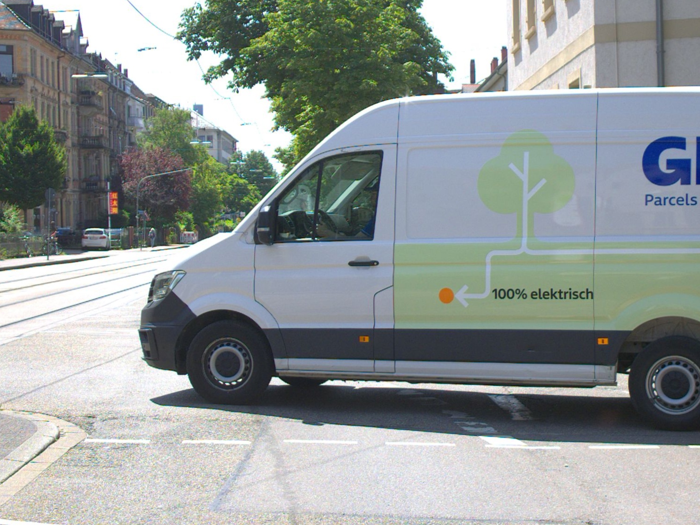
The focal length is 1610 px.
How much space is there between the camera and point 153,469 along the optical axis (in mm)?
10190

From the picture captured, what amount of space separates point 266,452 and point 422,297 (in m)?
2.28

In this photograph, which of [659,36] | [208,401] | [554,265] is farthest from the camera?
[659,36]

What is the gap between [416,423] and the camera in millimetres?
12386

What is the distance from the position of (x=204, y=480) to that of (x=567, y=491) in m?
2.17

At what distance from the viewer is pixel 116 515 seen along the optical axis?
8.64 m

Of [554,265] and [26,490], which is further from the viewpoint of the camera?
[554,265]

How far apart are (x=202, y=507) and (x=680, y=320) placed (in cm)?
459

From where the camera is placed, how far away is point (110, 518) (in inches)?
337

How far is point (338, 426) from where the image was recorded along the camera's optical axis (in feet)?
40.4

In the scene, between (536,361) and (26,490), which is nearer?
(26,490)

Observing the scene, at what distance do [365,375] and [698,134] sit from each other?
10.5ft

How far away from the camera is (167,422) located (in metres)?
12.2

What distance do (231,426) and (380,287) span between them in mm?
1674

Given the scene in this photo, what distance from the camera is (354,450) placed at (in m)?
10.9

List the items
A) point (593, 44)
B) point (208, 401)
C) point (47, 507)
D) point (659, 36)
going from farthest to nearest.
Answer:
point (593, 44), point (659, 36), point (208, 401), point (47, 507)

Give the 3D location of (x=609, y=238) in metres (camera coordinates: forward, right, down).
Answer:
(12.12, 1.95, -0.18)

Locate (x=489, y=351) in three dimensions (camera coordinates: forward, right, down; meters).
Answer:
(12.41, 1.07, 0.68)

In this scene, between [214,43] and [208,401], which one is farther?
[214,43]

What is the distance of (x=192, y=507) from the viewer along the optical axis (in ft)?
28.8

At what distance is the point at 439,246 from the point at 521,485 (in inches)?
129

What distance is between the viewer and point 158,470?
10175mm

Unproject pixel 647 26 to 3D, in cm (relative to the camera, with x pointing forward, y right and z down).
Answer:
(2303, 424, -336)
